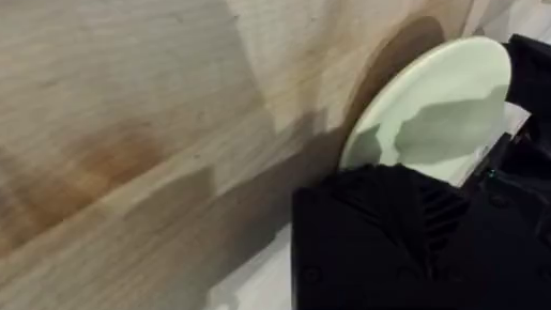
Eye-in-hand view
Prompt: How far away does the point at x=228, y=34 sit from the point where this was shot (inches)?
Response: 4.2

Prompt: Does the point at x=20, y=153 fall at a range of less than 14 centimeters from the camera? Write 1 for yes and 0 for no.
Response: 1

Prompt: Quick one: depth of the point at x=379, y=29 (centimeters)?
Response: 16.7

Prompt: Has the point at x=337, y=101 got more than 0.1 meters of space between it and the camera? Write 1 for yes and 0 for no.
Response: 1

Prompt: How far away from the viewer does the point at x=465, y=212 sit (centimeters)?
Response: 15.7

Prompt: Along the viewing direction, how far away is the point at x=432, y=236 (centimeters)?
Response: 14.6

